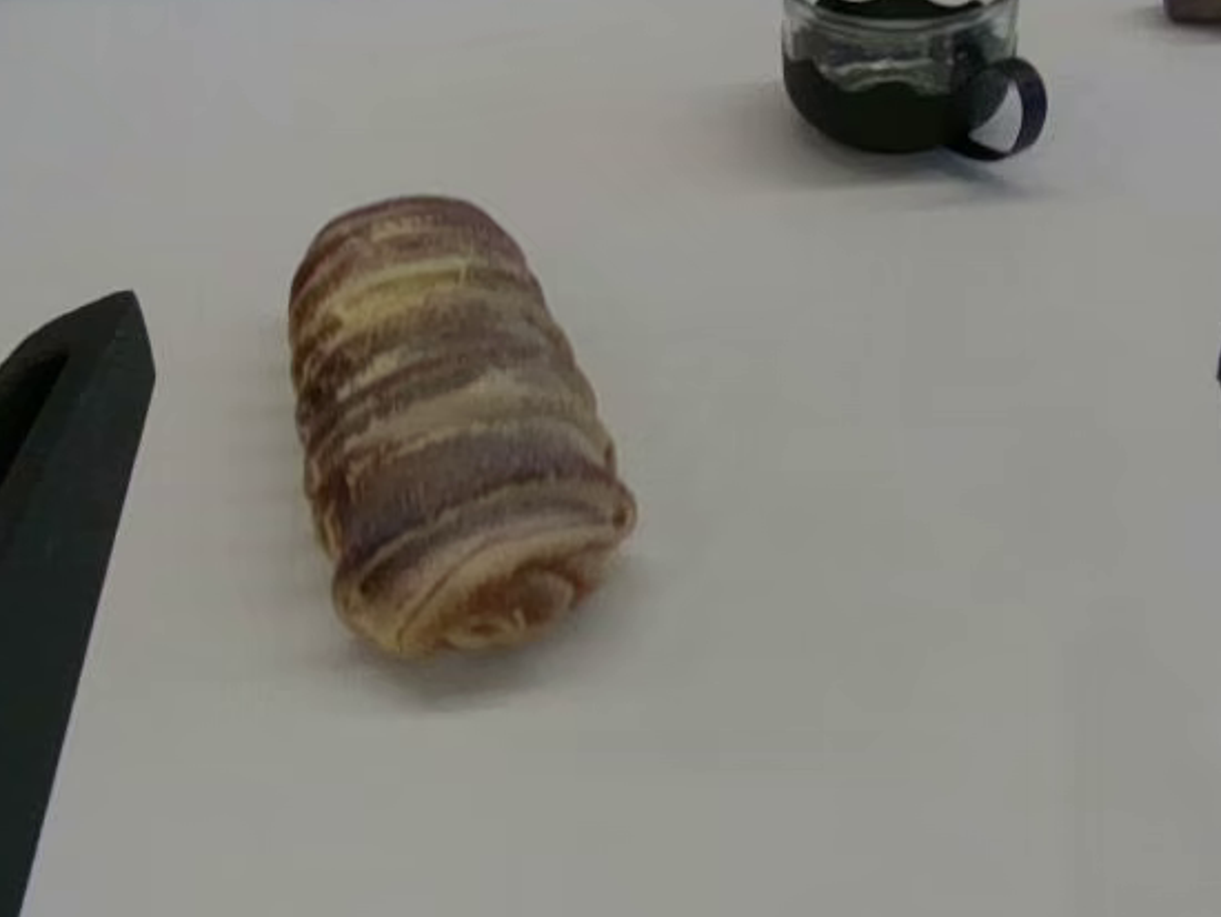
Assuming the axes x right, y down, z forward, what is the location of the bread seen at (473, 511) in centimetres relative to the camera?

(-2.6, 2.4, 29.7)

From the gripper camera's point of view, where exactly is the cup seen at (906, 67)? Please answer with x, y, z in centimetres using the axes x right, y down, z forward.

(9.5, -10.1, 44.1)

